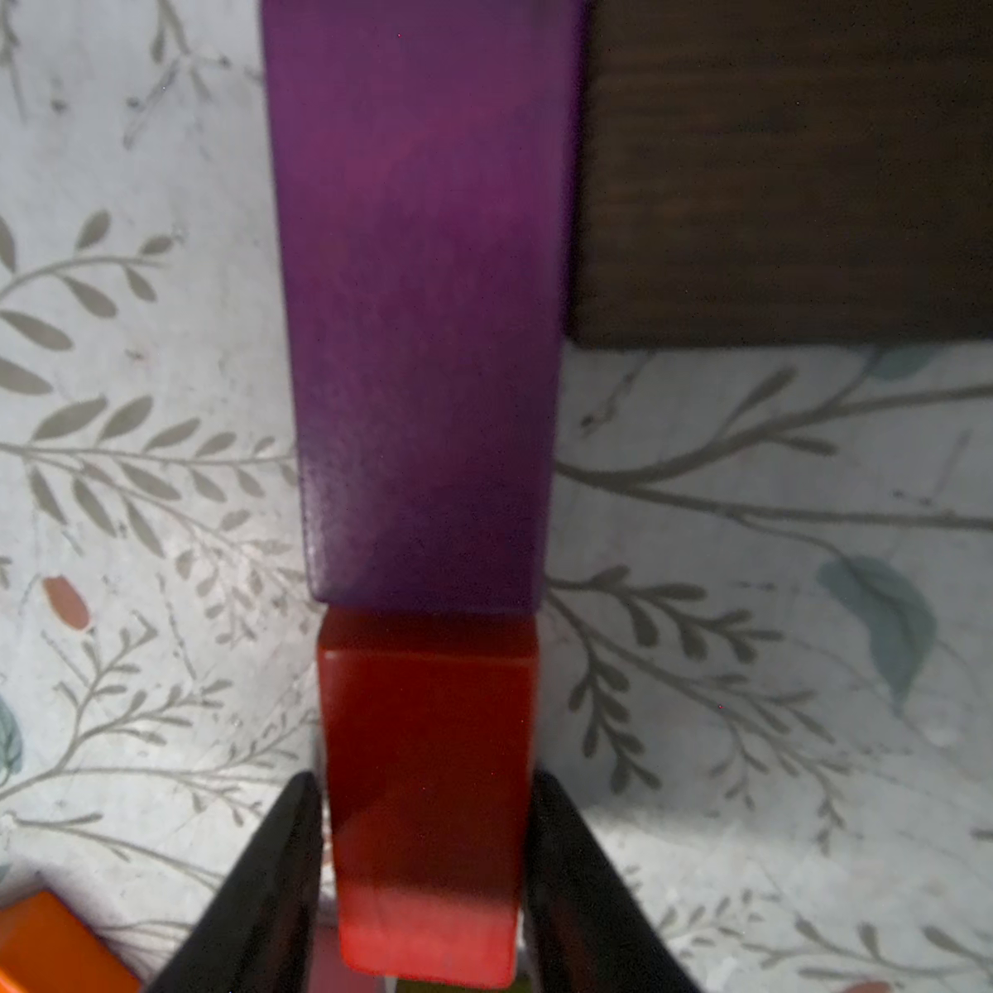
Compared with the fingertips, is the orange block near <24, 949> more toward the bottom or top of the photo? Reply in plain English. The orange block near <24, 949> is nearer the bottom of the photo than the fingertips.
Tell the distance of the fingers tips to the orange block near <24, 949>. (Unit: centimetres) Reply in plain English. Looks like 8.6 centimetres.
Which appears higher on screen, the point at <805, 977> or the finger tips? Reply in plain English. In the picture, the finger tips appear higher than the point at <805, 977>.
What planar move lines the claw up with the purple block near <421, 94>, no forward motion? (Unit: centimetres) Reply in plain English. 0.1 centimetres left and 9.5 centimetres up, then it's aligned.
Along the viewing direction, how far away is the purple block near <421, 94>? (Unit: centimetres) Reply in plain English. It's about 4.9 centimetres away.
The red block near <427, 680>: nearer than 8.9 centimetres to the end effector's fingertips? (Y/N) Y.
